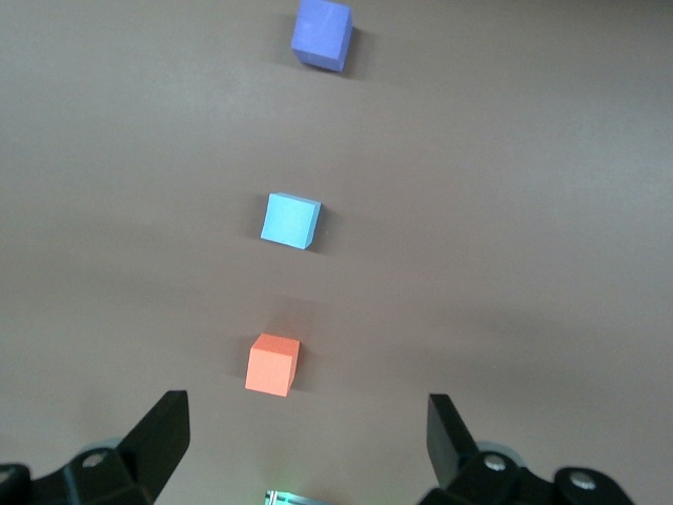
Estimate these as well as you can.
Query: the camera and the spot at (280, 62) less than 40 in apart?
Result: yes
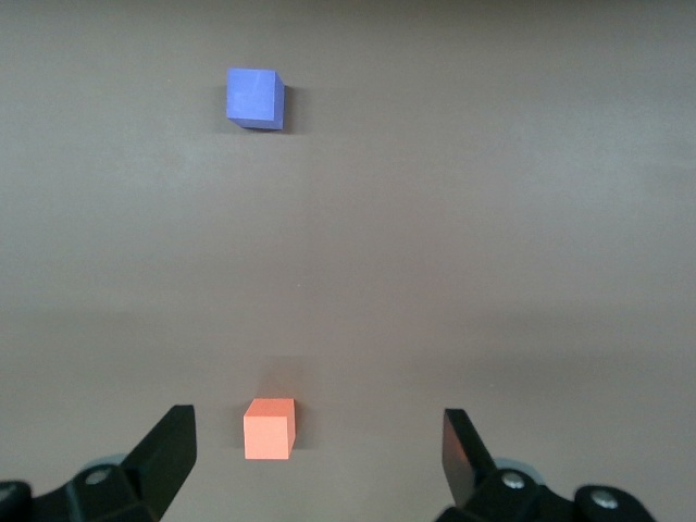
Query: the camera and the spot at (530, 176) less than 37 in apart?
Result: yes
